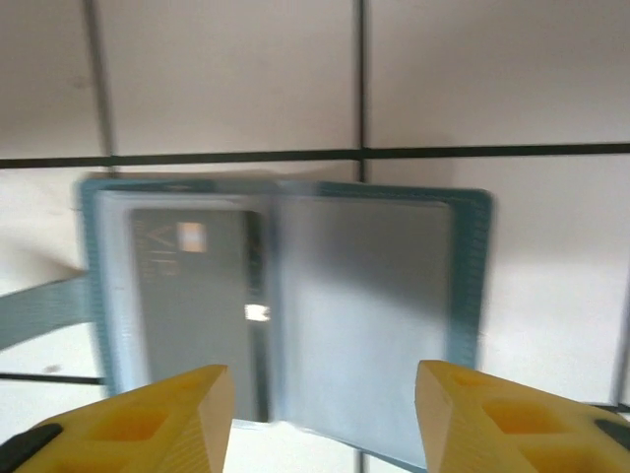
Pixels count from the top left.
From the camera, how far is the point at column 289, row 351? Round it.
I'd say 15 centimeters.
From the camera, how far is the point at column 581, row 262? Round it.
I'd say 14 centimeters.
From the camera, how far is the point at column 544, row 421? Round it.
I'd say 7 centimeters.
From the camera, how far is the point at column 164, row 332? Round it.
I'd say 16 centimeters.
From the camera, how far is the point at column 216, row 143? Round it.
I'd say 15 centimeters.
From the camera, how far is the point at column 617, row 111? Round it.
I'd say 13 centimeters.
